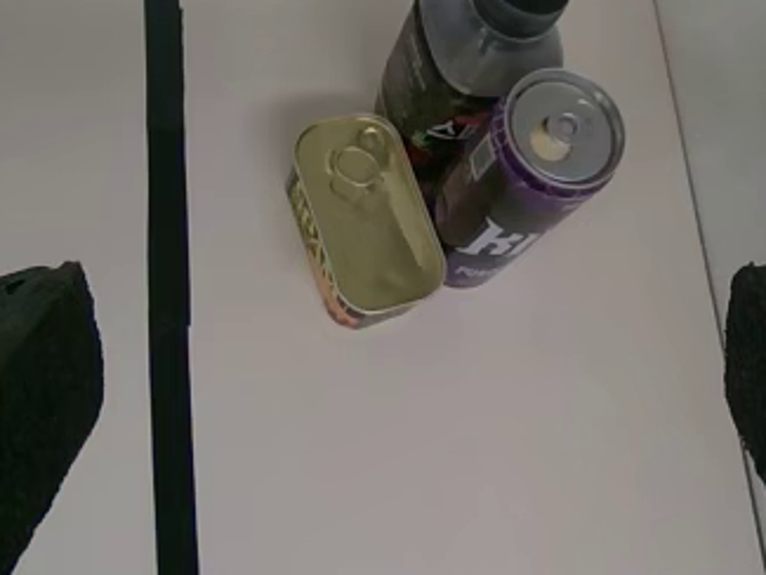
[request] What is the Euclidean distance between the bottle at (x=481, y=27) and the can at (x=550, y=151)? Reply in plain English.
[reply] Measured point to point, the bottle at (x=481, y=27) and the can at (x=550, y=151) are 65 millimetres apart.
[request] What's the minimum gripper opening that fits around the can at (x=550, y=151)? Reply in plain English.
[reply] In reality, the can at (x=550, y=151) is 49 millimetres wide.
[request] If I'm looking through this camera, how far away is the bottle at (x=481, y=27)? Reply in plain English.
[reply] The bottle at (x=481, y=27) appears at a camera distance of 400 millimetres.
